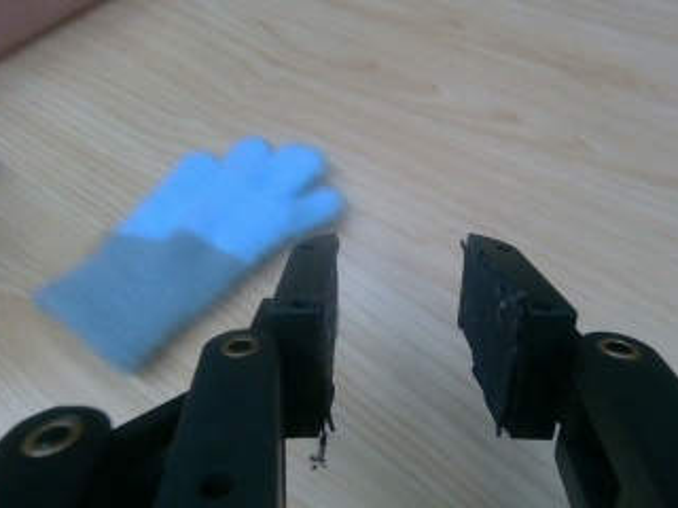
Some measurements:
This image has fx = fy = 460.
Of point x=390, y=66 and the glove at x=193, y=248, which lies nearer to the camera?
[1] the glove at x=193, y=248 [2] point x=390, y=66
1
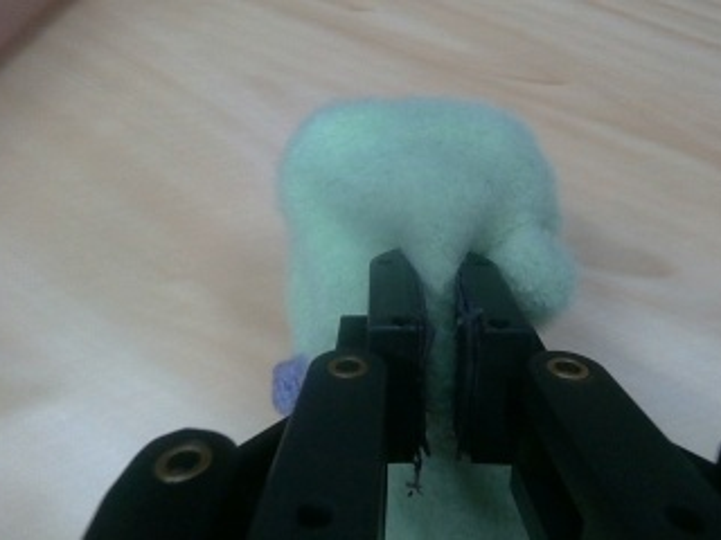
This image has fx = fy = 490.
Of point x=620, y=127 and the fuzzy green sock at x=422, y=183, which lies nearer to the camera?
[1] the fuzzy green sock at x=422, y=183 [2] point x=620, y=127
1
